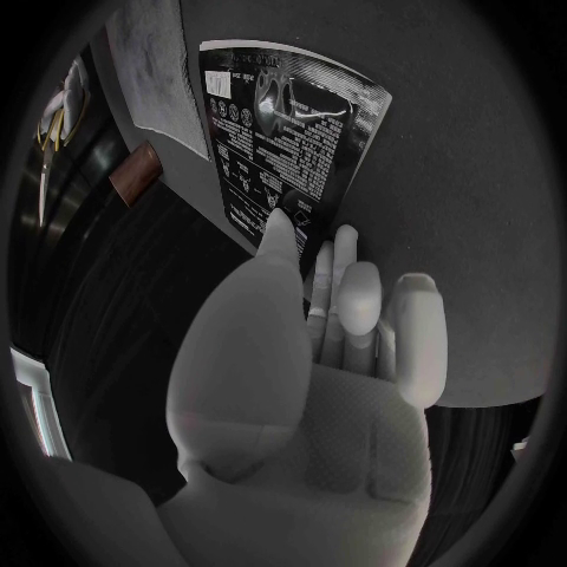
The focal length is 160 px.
The spot at pixel [190, 187] appears at a camera distance of 24 cm.
From the look of it, the spot at pixel [170, 221] is 70 cm from the camera.
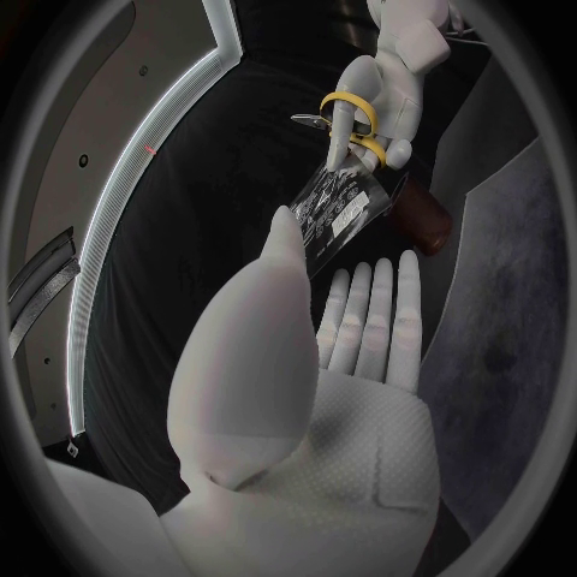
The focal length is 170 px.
The spot at pixel [434, 314] appears at a camera distance of 17 cm.
From the look of it, the spot at pixel [227, 178] is 75 cm from the camera.
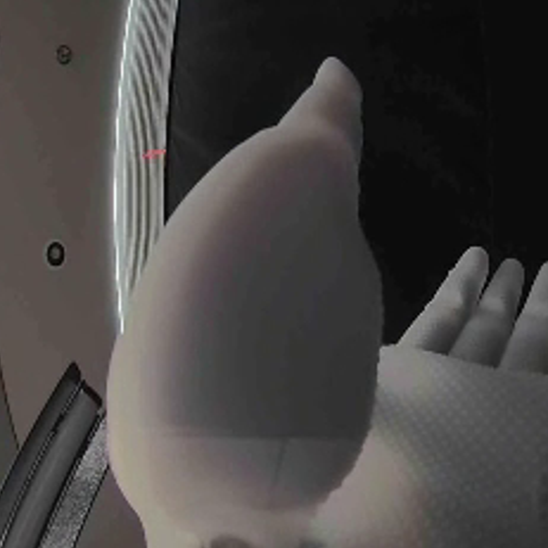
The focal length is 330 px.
The spot at pixel [207, 96] appears at a camera distance of 110 cm.
From the look of it, the spot at pixel [107, 236] is 130 cm from the camera.
